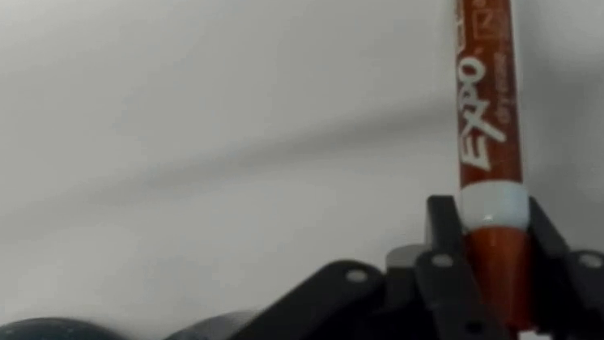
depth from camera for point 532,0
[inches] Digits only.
7.3
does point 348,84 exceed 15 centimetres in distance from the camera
Yes
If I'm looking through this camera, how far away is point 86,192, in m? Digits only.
0.212
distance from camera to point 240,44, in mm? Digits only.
195
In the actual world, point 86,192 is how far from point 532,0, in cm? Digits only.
16.2
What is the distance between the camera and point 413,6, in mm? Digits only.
189
